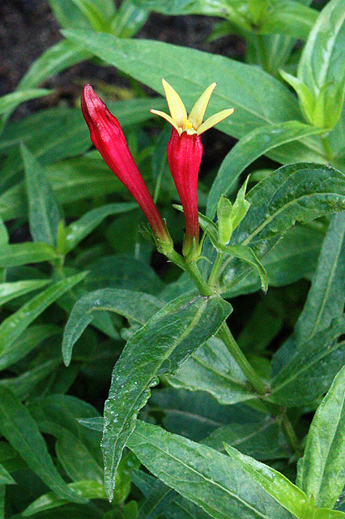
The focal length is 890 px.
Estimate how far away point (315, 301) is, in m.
0.288
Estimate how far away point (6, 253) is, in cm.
32.0
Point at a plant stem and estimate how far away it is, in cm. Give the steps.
Location: (241, 360)
Edges: (220, 327), (264, 394)
Size in the image = √((264 − 220)² + (394 − 327)²) = 80 px
Real size ≈ 2.2 cm
Depth = focal length × real size / size in the image = 890 × 2.2 / 80 = 24.5 cm
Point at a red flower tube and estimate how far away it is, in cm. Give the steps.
Location: (188, 156)
Edges: (163, 79), (189, 259)
Size in the image = √((189 − 163)² + (259 − 79)²) = 182 px
Real size ≈ 4.3 cm
Depth = focal length × real size / size in the image = 890 × 4.3 / 182 = 21.0 cm
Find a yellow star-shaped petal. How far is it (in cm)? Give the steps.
Location: (194, 114)
Edges: (150, 110), (224, 118)
Size in the image = √((224 − 150)² + (118 − 110)²) = 74 px
Real size ≈ 1.8 cm
Depth = focal length × real size / size in the image = 890 × 1.8 / 74 = 21.6 cm
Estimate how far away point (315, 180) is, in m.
0.226
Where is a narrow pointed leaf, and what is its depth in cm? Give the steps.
Location: (152, 362)
Edges: (107, 494), (201, 296)
Size in the image = √((201 − 107)² + (494 − 296)²) = 219 px
Real size ≈ 5.4 cm
Depth = focal length × real size / size in the image = 890 × 5.4 / 219 = 21.9 cm
